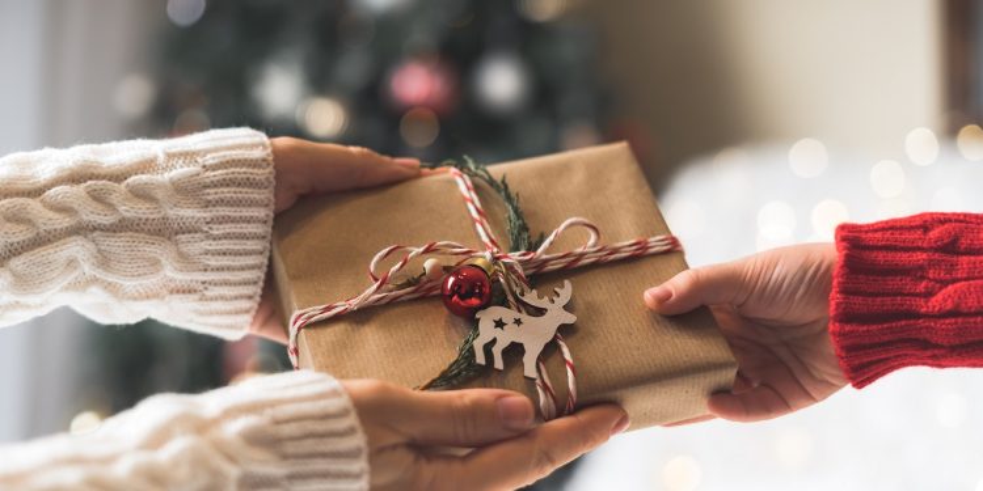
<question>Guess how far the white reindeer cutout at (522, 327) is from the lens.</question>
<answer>From the lens, the white reindeer cutout at (522, 327) is about 715 mm away.</answer>
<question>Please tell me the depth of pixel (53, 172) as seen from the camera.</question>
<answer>Pixel (53, 172) sits 746 mm from the camera.</answer>
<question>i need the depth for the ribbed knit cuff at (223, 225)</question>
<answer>The ribbed knit cuff at (223, 225) appears at a camera distance of 762 mm.</answer>
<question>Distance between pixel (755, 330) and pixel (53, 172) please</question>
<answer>The real-world distance between pixel (755, 330) and pixel (53, 172) is approximately 385 mm.</answer>
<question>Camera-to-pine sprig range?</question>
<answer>Seen from the camera, the pine sprig lies at a depth of 757 mm.</answer>
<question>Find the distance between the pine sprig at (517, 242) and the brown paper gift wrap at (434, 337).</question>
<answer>In the real scene, the pine sprig at (517, 242) and the brown paper gift wrap at (434, 337) are separated by 71 mm, point to point.</answer>
